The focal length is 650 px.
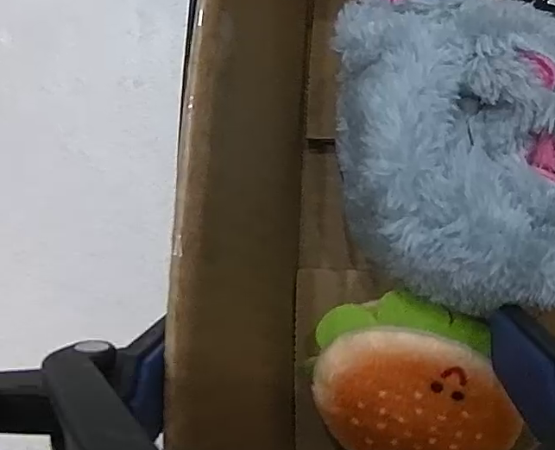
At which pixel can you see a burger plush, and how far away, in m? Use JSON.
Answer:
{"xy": [418, 408], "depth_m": 0.156}

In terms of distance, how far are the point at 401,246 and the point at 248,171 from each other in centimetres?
4.2

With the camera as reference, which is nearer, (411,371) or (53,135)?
(411,371)

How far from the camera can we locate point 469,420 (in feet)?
0.503

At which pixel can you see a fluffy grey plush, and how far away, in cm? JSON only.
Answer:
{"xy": [469, 157], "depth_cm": 14.3}

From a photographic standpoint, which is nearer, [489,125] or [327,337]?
[489,125]

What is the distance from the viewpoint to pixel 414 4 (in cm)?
15.5

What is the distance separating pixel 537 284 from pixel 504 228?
0.017 meters

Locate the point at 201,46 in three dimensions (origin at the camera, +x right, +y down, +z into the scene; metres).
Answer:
(-0.017, -0.038, 0.135)

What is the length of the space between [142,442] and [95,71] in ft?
0.708

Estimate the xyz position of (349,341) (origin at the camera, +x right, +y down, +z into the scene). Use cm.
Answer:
(1.8, 3.0, 16.4)

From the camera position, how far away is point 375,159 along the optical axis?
5.91 inches

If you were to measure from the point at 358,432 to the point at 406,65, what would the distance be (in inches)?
3.77

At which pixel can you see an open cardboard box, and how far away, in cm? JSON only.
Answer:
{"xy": [236, 124], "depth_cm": 15.1}

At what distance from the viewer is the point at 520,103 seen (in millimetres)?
144

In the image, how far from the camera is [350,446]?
16.9cm

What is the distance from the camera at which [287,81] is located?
19.4 centimetres

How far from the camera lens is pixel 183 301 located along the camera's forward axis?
126mm

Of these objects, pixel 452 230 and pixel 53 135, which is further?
pixel 53 135

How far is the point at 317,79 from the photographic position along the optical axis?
8.73 inches
